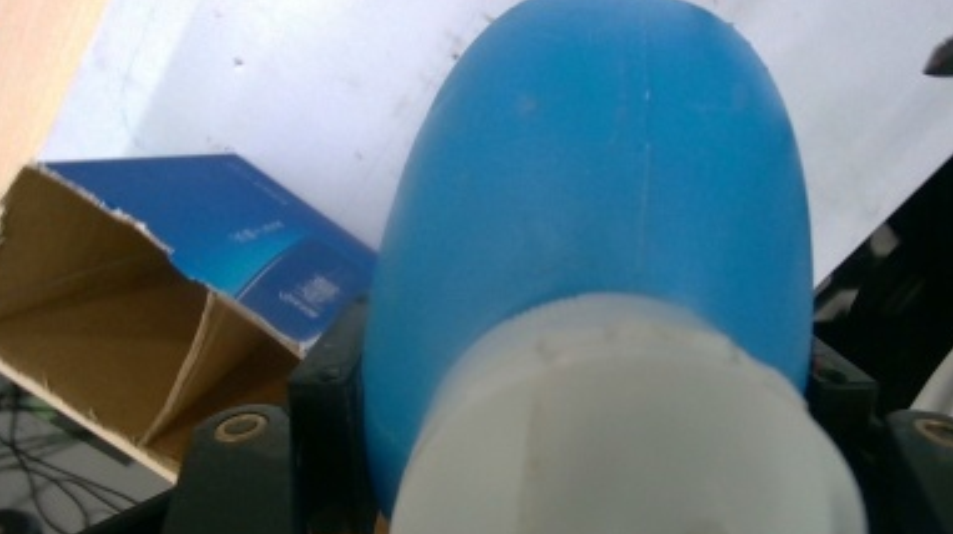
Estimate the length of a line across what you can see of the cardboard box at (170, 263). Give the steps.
Actual span ≈ 18.7 cm
Edges: (65, 413), (243, 160)
Span in the image = √((243 - 65)² + (413 - 160)²) = 309 px
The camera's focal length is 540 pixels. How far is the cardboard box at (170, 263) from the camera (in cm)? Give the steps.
Distance from the camera = focal length · actual span / span in the image = 540 · 18.7 / 309 = 32.7 cm
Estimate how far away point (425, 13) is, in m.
0.349
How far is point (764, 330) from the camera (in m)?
0.079
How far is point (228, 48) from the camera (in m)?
0.365
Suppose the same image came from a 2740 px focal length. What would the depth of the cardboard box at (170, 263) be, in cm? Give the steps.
Distance from the camera = focal length · actual span / span in the image = 2740 · 18.7 / 309 = 165.8 cm
